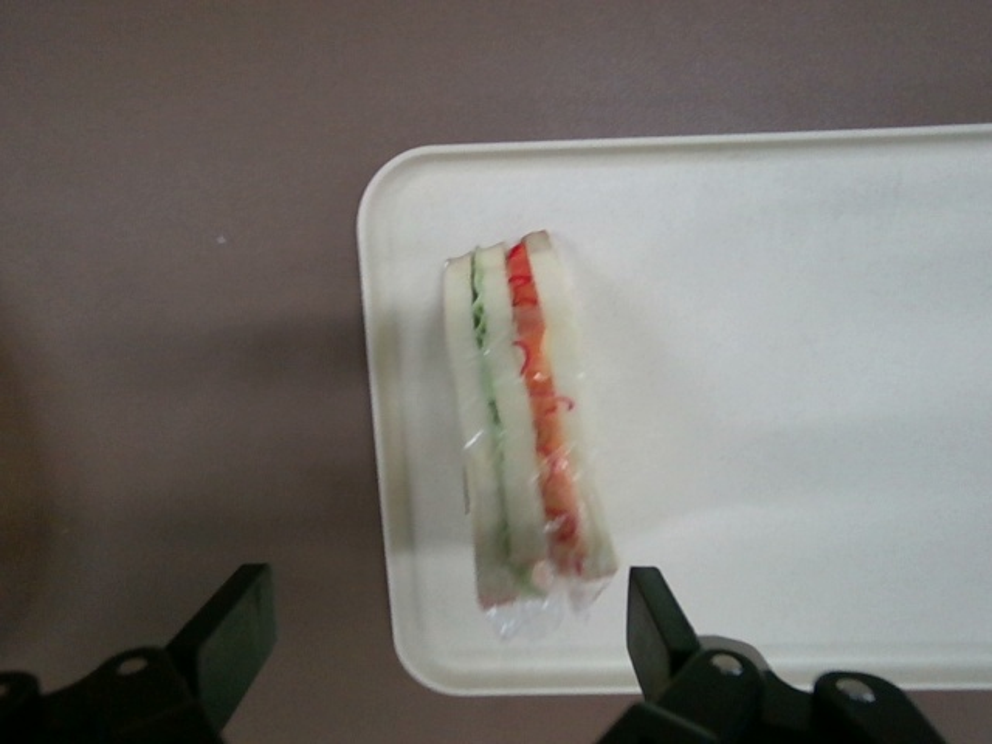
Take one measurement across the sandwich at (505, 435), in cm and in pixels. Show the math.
True size ≈ 4.4 cm
Edge pixels: (463, 442), (582, 423)
Size in the image = √((582 - 463)² + (442 - 423)²) = 121 px
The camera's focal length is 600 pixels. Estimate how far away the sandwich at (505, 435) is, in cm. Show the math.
Distance = focal length · true size / size in the image = 600 · 4.4 / 121 = 21.8 cm
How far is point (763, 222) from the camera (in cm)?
26.3
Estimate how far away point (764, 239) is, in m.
0.265
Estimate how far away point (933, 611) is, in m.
0.304
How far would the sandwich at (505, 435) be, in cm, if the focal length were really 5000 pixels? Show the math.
Distance = focal length · true size / size in the image = 5000 · 4.4 / 121 = 181.8 cm
